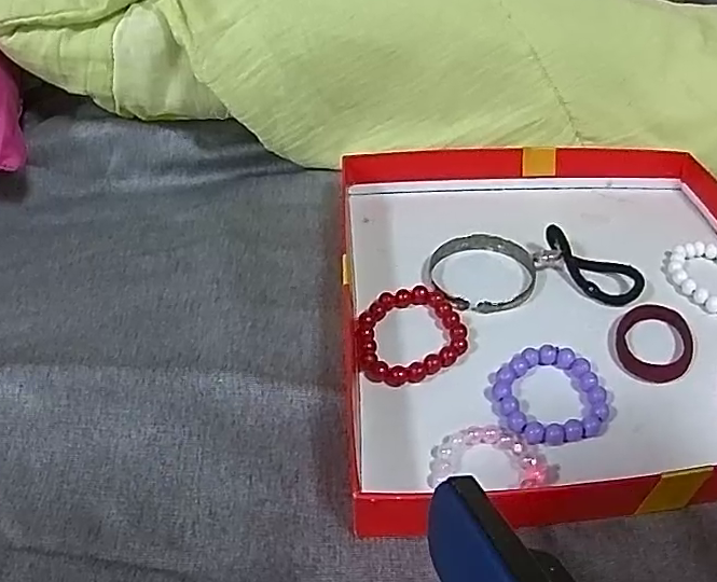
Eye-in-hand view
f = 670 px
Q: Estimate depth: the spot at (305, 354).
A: 33.6 cm.
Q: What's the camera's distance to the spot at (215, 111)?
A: 47.1 cm.
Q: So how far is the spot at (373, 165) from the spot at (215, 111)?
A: 12.6 cm.
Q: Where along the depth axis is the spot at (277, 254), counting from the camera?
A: 40.5 cm.
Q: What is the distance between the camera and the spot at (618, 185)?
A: 45.5 cm.
